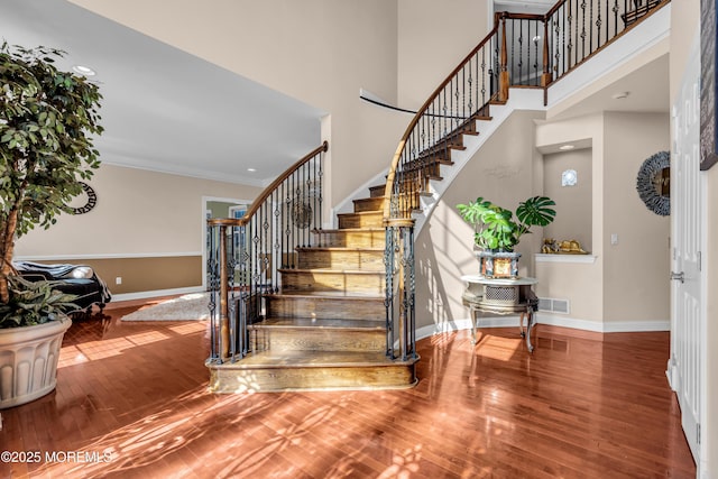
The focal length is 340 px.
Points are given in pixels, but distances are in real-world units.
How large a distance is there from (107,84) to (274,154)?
2.82 meters

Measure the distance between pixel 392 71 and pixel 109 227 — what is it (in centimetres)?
546

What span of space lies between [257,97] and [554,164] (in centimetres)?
397

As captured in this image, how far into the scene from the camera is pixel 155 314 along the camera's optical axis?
4.87 m

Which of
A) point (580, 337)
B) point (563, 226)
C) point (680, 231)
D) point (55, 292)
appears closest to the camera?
point (680, 231)

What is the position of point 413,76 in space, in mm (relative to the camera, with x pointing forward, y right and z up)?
(5406, 869, 2599)

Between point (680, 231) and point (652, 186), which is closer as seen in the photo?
point (680, 231)

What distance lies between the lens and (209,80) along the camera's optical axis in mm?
3039

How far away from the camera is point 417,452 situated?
67.8 inches

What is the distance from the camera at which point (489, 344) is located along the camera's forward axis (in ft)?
11.3

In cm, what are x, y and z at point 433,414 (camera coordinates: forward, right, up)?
(209, 46, -108)

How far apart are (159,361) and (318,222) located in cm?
352

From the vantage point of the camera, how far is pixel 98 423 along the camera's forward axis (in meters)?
2.03

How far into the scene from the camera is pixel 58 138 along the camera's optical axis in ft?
7.31

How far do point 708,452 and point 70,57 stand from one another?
4568 millimetres

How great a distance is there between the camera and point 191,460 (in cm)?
167

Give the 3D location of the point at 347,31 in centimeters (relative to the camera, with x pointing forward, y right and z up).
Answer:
(422, -15, 259)

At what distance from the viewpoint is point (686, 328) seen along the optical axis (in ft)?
6.25

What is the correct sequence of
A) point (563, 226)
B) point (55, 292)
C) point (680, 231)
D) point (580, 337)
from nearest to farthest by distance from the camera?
point (680, 231) < point (55, 292) < point (580, 337) < point (563, 226)

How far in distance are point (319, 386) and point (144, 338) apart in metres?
2.50

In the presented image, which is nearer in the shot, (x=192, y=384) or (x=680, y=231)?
(x=680, y=231)

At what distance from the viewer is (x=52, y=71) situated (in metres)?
2.16

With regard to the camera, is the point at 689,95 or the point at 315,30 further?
the point at 315,30
